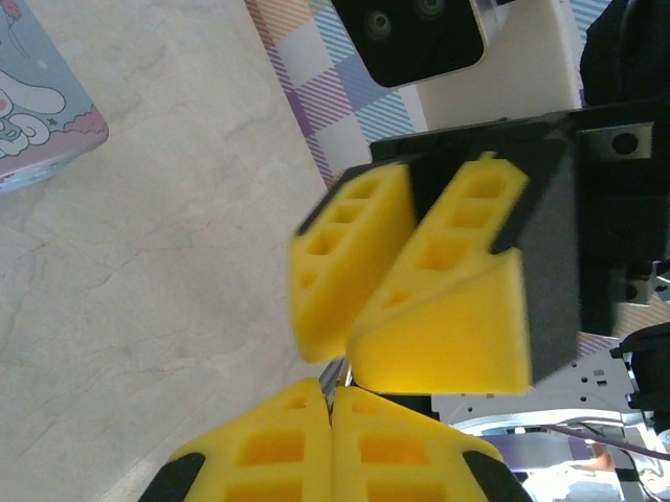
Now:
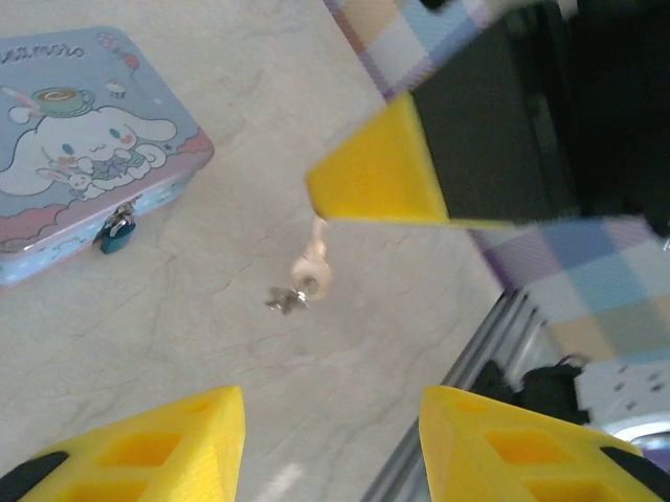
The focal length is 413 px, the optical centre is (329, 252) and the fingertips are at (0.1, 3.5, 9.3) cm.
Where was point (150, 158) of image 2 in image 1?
[28, 132]
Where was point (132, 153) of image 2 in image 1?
[5, 122]
